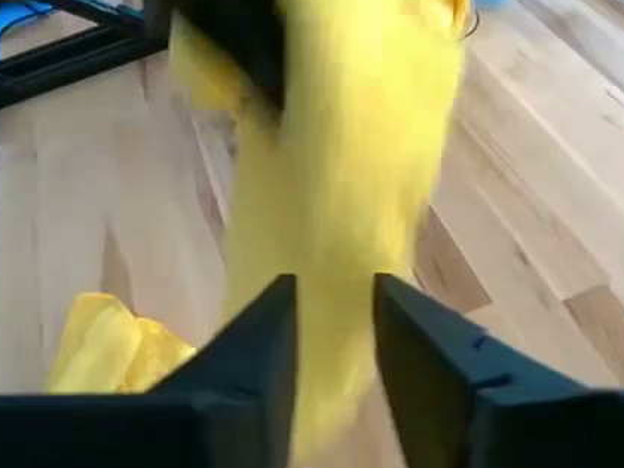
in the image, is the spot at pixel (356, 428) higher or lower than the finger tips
lower
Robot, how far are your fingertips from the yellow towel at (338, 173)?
0.027 m
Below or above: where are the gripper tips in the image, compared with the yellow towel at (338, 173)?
below
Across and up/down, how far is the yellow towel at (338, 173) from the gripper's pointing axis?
left 0.001 m / up 0.026 m
